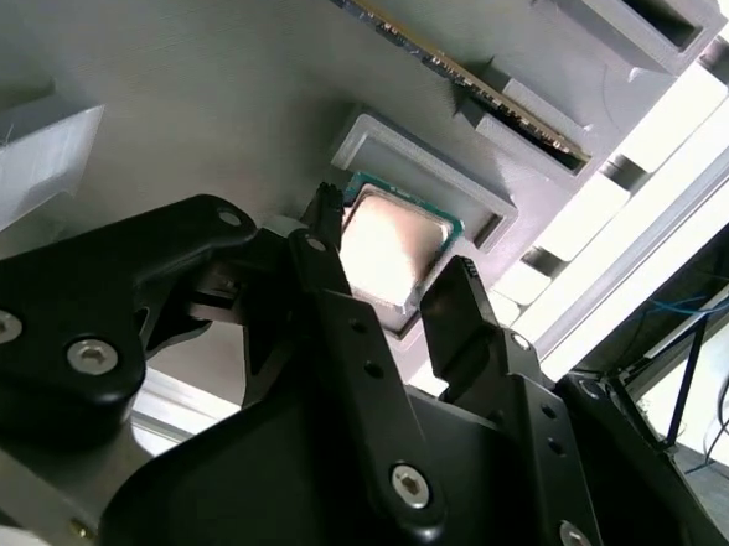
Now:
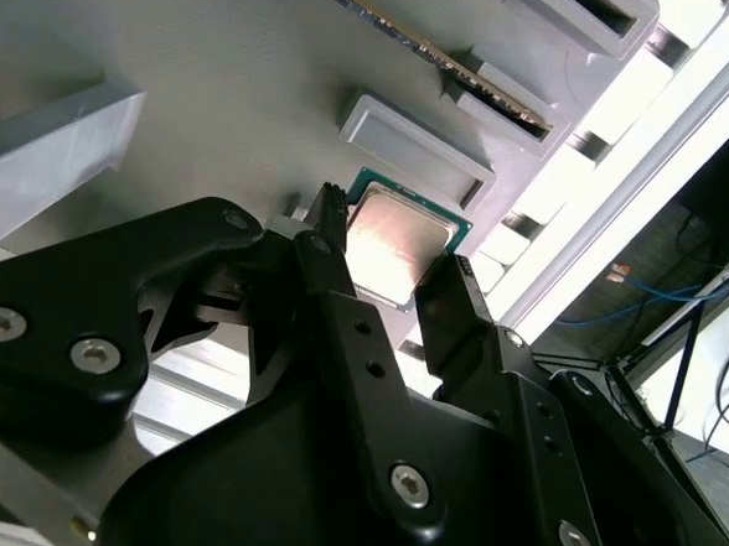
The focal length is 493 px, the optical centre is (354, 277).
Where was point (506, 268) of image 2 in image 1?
[523, 308]
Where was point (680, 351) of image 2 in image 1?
[681, 363]
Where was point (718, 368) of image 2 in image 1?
[720, 381]
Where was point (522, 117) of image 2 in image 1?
[555, 145]
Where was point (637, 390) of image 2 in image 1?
[638, 402]
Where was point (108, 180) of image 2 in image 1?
[62, 205]
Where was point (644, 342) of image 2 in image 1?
[646, 354]
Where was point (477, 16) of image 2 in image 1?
[500, 22]
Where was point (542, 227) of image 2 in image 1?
[565, 264]
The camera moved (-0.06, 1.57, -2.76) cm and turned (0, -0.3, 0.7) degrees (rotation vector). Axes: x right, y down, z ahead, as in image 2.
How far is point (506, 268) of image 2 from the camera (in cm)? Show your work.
Match in image 1: (523, 308)
Lens distortion: small
Corrected for the turn = (523, 308) rotated by (0, 0.3, -0.7) degrees = (526, 306)
Disparity in y = 306 - 268 = 38 px
Pixels from centre = 306 - 277 = 29 px
Depth = (focal length * move down - pixels from centre * move ahead) / disparity = (493 * 1.57 - 29 * (-2.76)) / 38 = (774.01 - (-80.04)) / 38 = 854.05 / 38 = 22.5 cm
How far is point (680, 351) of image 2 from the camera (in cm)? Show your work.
Match in image 1: (681, 363)
Lens distortion: small
Corrected for the turn = (681, 363) rotated by (0, 0.3, -0.7) degrees = (686, 359)
Disparity in y = 359 - 351 = 8 px, too small to triangulate
Depth ~ 112.9 cm
